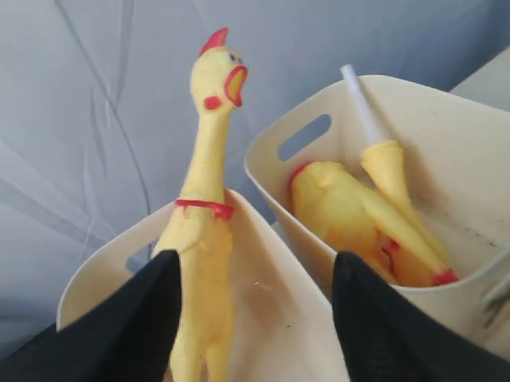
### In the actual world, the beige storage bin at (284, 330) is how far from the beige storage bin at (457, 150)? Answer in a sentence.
I get 240 mm.

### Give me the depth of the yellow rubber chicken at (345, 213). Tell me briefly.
Looks like 357 mm.

